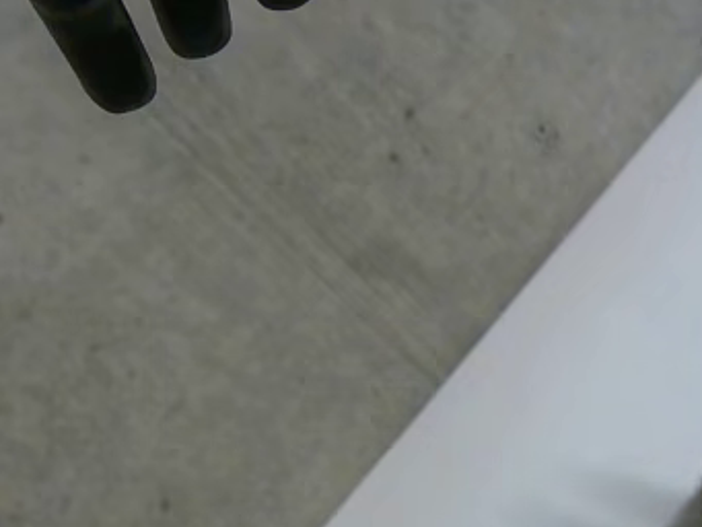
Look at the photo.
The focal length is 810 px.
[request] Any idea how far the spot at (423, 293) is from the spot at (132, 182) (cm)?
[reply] Around 23.3cm.
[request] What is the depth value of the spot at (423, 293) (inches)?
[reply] Around 25.4in.
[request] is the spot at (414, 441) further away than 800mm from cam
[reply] Nope.
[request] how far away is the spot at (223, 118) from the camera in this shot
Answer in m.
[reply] Around 0.622m.
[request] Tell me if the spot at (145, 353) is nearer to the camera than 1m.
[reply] Yep.
